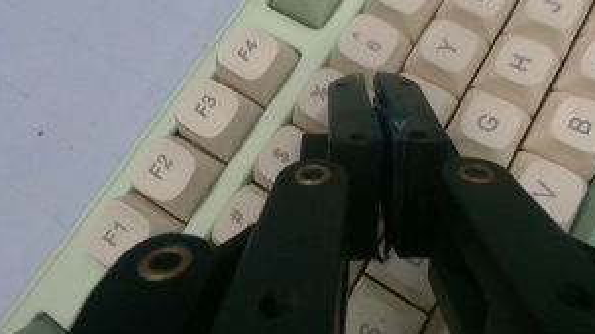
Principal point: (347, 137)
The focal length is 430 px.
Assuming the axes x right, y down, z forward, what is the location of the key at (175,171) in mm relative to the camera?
-43, 8, 107
